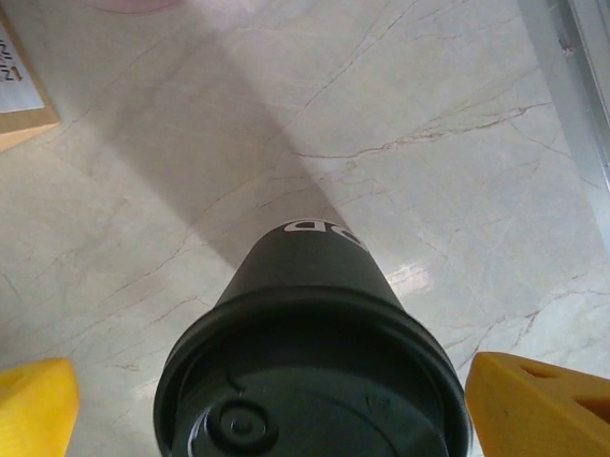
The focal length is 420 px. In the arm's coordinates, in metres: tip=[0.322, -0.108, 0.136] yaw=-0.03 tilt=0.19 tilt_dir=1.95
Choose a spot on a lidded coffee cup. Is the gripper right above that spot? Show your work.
Lidded coffee cup: at (311, 392)
Spot straight below the gripper: (271, 371)
Error right in the image ~ 0.010 m
Error up in the image ~ -0.005 m
Image right, in the arm's axes = (cos(yaw), sin(yaw)) = (cos(-0.03), sin(-0.03)) = (1.000, -0.030)
Image up, in the arm's axes = (-sin(yaw), cos(yaw)) = (0.030, 1.000)
Move = error right * image right + error up * image up = 0.010 * (1.000, -0.030) + (-0.005) * (0.030, 1.000) = (0.010, -0.005) m
Goal = tip + move = (0.322, -0.108) + (0.010, -0.005) = (0.332, -0.113) m
Distance to move = sqrt(0.010**2 + (-0.005)**2) = 0.011 m
Lined up (within 0.02 m)? 0.011 < 0.02, so yes
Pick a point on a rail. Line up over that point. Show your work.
Rail: at (585, 59)
Spot straight below the gripper: (271, 371)
Error right in the image ~ 0.136 m
Error up in the image ~ 0.075 m
Image right, in the arm's axes = (cos(yaw), sin(yaw)) = (cos(-0.03), sin(-0.03)) = (1.000, -0.030)
Image up, in the arm's axes = (-sin(yaw), cos(yaw)) = (0.030, 1.000)
Move = error right * image right + error up * image up = 0.136 * (1.000, -0.030) + 0.075 * (0.030, 1.000) = (0.138, 0.071) m
Goal = tip + move = (0.322, -0.108) + (0.138, 0.071) = (0.460, -0.037) m
Distance to move = sqrt(0.138**2 + 0.071**2) = 0.155 m
Lined up before the move (within 0.02 m)? 0.155 >= 0.02, so no
